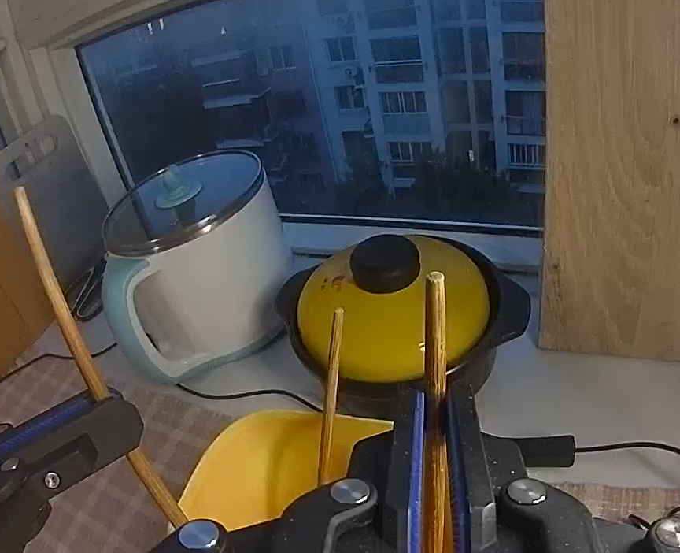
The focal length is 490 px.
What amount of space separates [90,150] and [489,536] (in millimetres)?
721

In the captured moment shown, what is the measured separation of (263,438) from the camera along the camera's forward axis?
0.227m

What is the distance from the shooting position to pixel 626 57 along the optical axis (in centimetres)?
24.2

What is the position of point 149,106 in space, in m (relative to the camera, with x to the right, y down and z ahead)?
(-0.260, -0.220, 0.584)

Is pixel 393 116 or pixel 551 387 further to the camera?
pixel 393 116

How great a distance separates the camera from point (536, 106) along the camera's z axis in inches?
15.27

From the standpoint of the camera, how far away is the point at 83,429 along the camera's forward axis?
134 millimetres

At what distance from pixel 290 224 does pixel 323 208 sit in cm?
5.3

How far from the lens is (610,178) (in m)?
0.290

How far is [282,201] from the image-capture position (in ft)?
1.945

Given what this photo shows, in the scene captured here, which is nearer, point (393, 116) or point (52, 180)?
point (393, 116)

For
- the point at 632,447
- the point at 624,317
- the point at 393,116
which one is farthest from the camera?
the point at 393,116

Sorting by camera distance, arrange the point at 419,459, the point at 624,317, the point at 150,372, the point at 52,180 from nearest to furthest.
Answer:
the point at 419,459
the point at 624,317
the point at 150,372
the point at 52,180

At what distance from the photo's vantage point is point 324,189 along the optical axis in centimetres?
55.5

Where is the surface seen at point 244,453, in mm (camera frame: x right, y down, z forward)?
(-49, 85, 224)

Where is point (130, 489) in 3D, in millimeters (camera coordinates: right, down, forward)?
(-191, 183, 370)

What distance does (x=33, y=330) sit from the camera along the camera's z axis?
1.902 feet

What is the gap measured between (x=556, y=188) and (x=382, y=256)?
0.133 meters

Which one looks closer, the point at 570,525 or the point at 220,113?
the point at 570,525

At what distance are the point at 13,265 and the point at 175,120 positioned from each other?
0.294m

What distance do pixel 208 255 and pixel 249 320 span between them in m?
0.079

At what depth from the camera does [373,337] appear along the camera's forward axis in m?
0.325

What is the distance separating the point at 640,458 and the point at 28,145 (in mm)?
763
